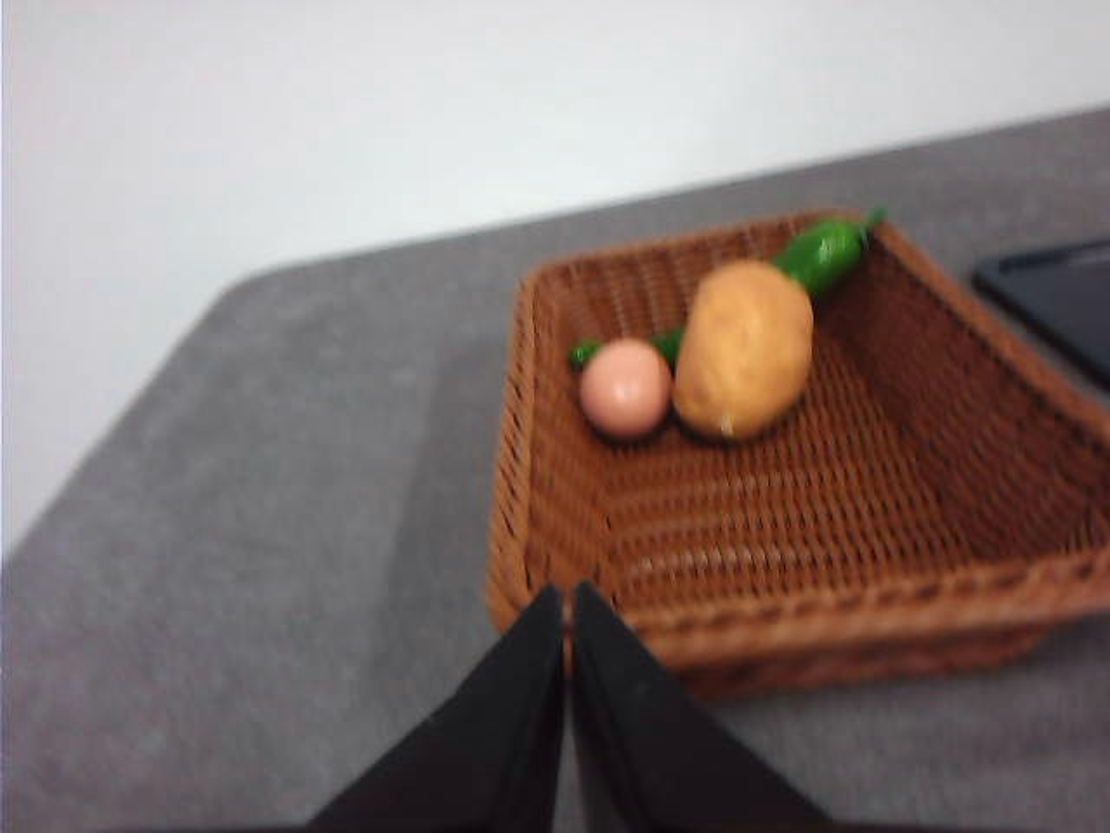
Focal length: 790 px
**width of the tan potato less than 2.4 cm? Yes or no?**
No.

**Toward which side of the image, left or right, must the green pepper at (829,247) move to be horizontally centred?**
left

